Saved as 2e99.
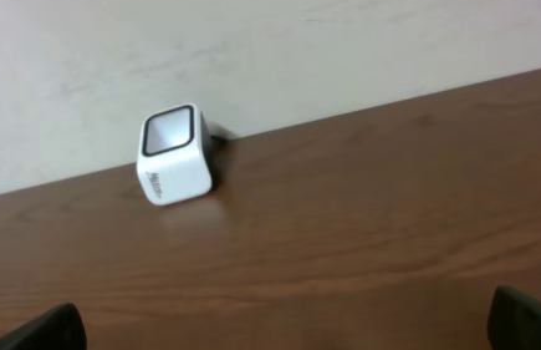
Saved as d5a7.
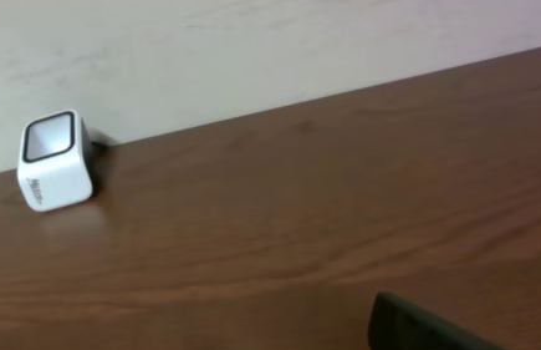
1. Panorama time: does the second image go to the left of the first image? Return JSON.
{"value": "no"}
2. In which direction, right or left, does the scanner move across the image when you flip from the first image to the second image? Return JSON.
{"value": "left"}
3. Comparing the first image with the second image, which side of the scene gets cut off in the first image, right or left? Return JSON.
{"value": "right"}
